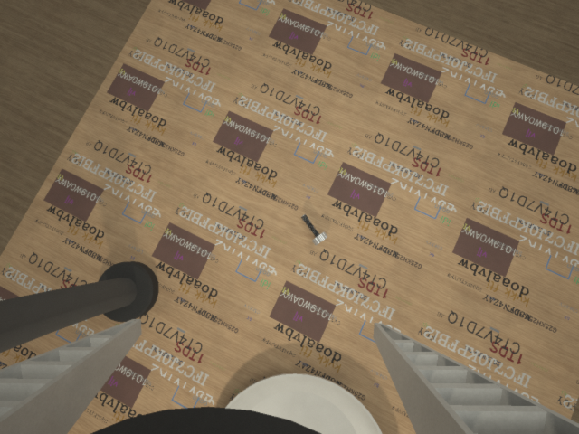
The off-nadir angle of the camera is 7 deg.
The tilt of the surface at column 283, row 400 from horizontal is 0 deg.
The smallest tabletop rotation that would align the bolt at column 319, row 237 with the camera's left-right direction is 55 deg.
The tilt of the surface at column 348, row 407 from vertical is 66 deg.
